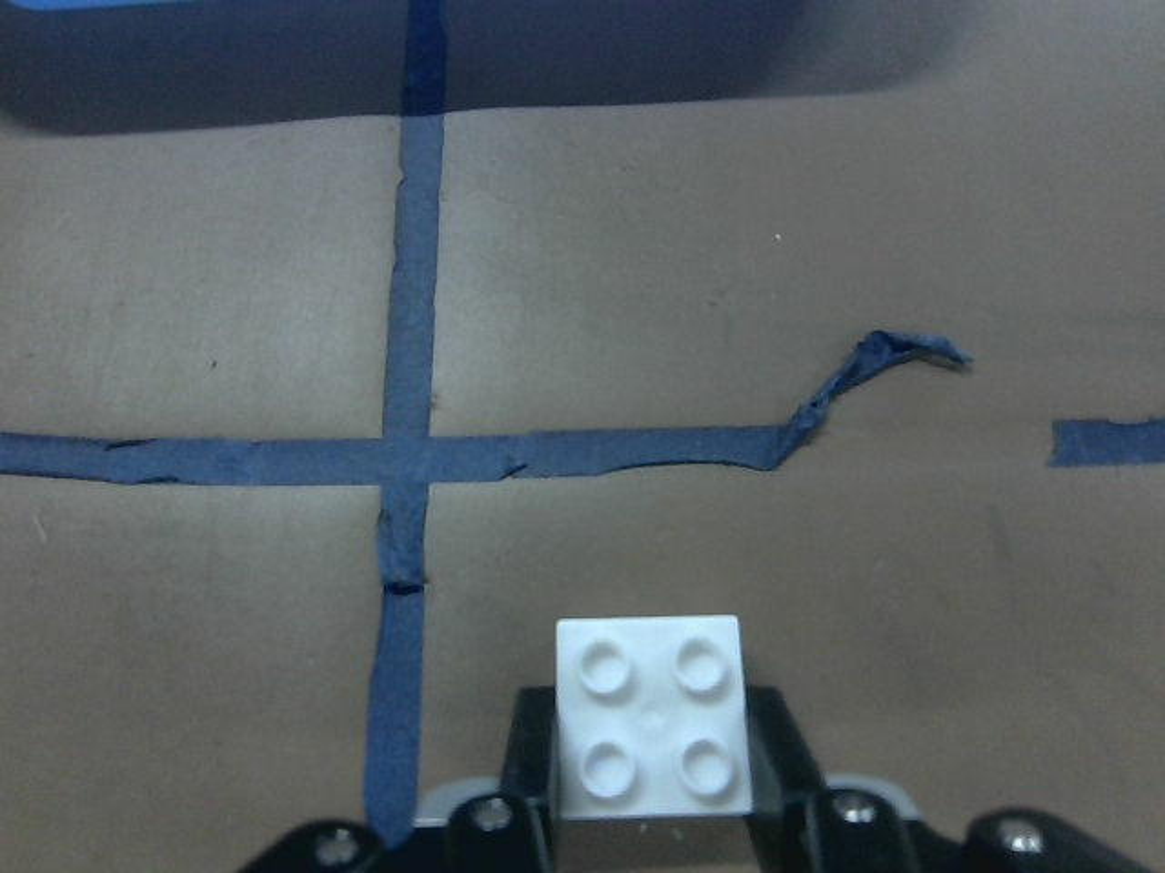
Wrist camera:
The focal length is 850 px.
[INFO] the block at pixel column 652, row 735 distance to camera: 14 centimeters
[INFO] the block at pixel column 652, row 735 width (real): 3 centimeters
